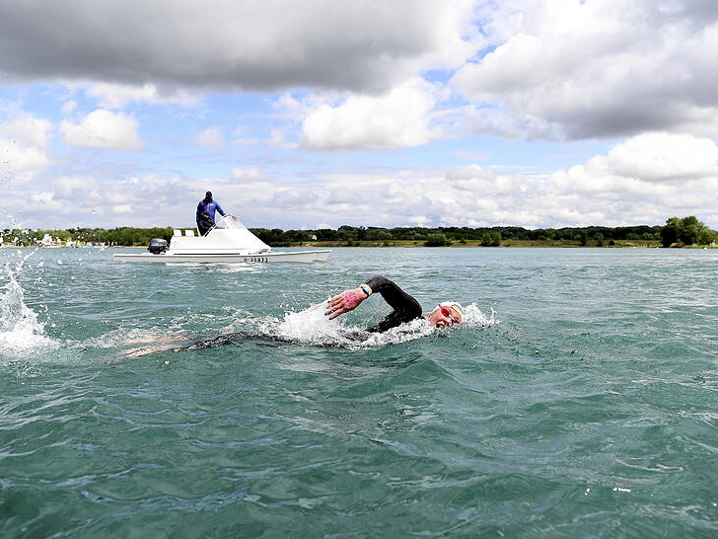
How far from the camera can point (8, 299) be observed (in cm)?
1477

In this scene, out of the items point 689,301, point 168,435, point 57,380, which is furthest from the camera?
point 689,301

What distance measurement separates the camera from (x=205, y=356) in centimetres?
721

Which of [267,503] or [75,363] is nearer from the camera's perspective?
[267,503]

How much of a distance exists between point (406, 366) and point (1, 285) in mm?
19313

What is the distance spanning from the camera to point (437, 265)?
1583 inches

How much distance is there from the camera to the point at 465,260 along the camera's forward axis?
51.6 metres

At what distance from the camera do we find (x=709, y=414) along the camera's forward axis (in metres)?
4.92

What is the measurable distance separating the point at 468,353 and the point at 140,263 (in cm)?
2965

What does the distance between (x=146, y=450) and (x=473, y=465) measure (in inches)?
102

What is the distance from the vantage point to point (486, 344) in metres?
8.37

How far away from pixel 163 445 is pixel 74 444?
0.75 m

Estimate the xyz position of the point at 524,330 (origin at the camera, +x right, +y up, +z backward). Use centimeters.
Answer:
(323, -119, -985)

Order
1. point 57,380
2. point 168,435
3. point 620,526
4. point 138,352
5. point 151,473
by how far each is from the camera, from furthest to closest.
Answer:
point 138,352, point 57,380, point 168,435, point 151,473, point 620,526

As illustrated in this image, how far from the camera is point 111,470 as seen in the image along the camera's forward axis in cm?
368

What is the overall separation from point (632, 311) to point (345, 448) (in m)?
11.0

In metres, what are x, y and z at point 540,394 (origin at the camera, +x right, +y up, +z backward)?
(2.01, -1.38, -5.56)

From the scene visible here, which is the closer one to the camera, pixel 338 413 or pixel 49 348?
pixel 338 413

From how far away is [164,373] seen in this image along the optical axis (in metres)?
6.35

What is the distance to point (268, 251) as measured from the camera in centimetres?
3194

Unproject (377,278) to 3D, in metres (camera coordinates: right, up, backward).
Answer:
(0.27, -0.14, -7.57)

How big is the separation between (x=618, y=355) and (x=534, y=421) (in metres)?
3.62

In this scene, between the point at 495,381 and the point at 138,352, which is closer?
the point at 495,381
